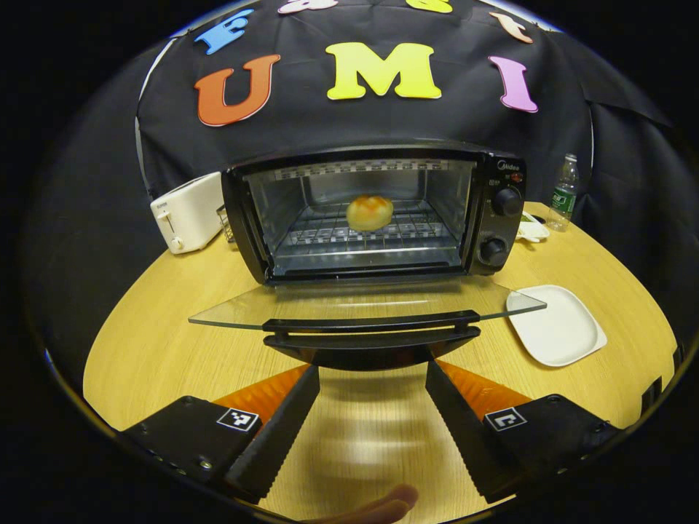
Hit the white plate located at (558, 326) sideways toward the nearest side edge of the frame. Which way is that, right or left?
=> right
If the golden bun tows the white toaster behind it, which way is the pair heading in the image, left or right?
=> right
Would swinging the camera right bring the small dish located at (533, 231) closer to the middle of the image?
=> yes
